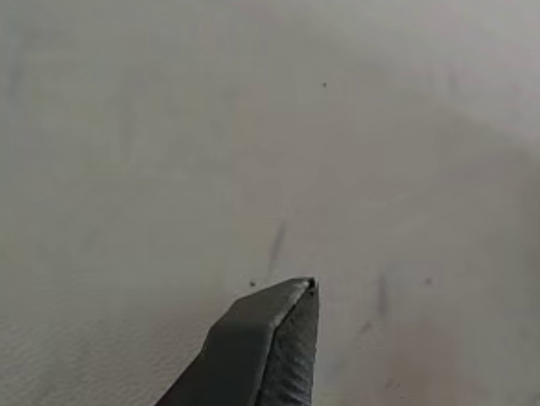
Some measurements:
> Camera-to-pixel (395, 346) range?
Approx. 12.6 centimeters.
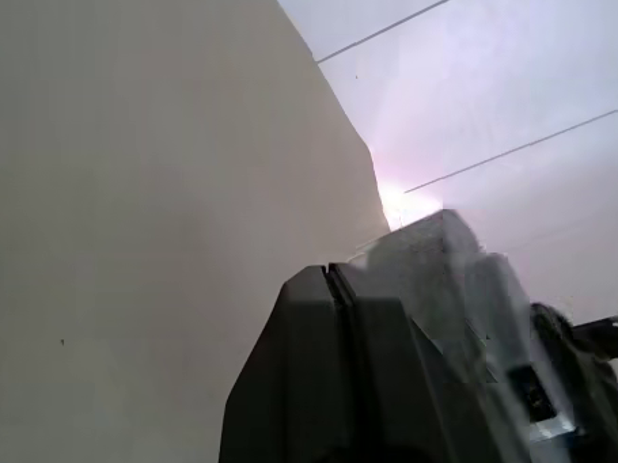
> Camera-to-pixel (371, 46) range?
Approx. 81.3 centimeters.
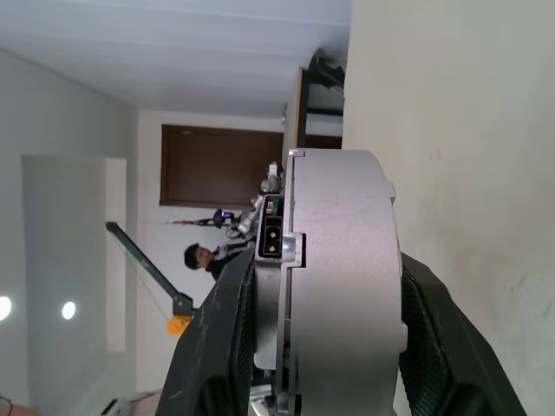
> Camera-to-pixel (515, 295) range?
Approx. 19.8 centimeters.
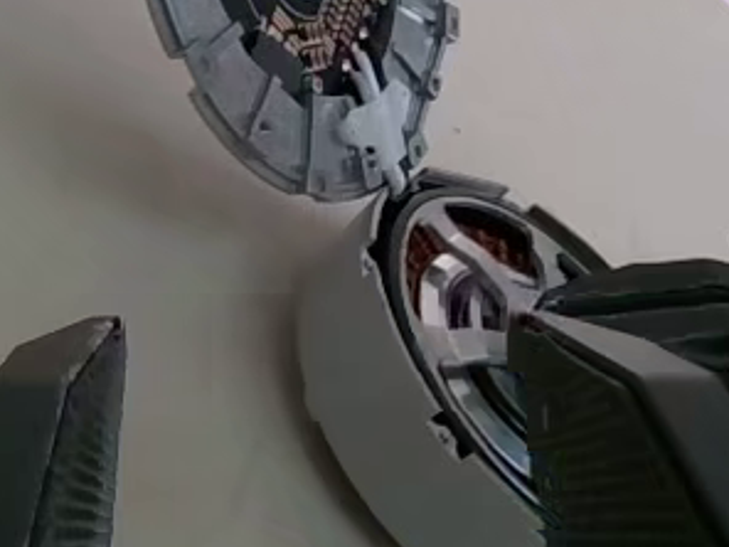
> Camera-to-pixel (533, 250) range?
Approx. 22.2 centimeters.
